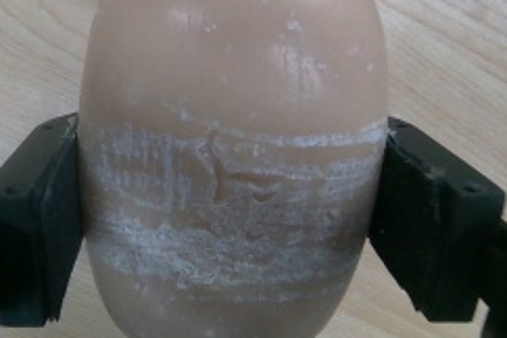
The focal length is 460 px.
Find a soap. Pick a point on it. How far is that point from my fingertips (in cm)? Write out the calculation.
Where the fingertips would meet: at (231, 157), depth ≈ 11.2 cm
Soap: at (234, 140), depth ≈ 7.0 cm
Ahead = object depth - fingertip depth = 7.0 - 11.2 = -4.2 cm
Right of the fingertips ≈ -0.3 cm
Down from the fingertips ≈ -0.5 cm
Straight-line distance = √(ahead² + right² + down²) = √((-4.2)² + (-0.3)² + (-0.5)²) = 4.2 cm
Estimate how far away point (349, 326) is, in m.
0.163
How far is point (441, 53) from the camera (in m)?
0.126
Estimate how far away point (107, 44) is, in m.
0.072
